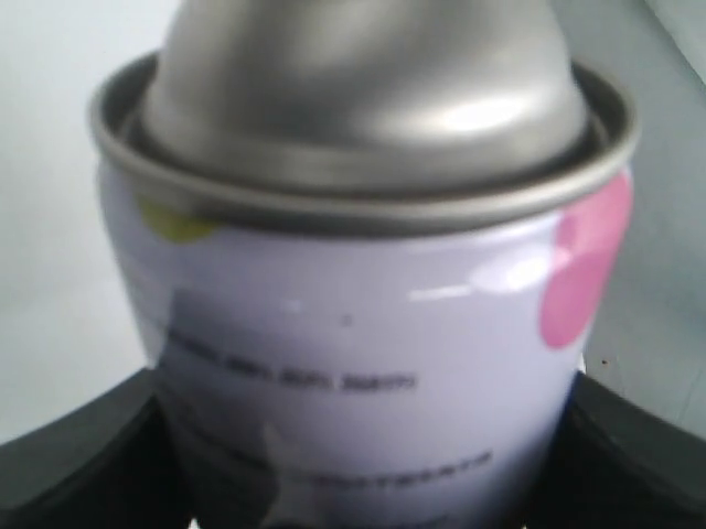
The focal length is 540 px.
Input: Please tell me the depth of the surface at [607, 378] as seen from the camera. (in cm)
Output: 77.9 centimetres
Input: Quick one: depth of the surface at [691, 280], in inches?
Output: 26.1 inches
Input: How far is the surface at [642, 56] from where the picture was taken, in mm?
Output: 611 millimetres
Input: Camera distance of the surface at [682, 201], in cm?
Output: 63.8 centimetres
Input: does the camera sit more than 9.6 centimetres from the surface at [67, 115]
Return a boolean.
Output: True
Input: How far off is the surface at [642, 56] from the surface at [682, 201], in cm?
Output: 17.2 centimetres
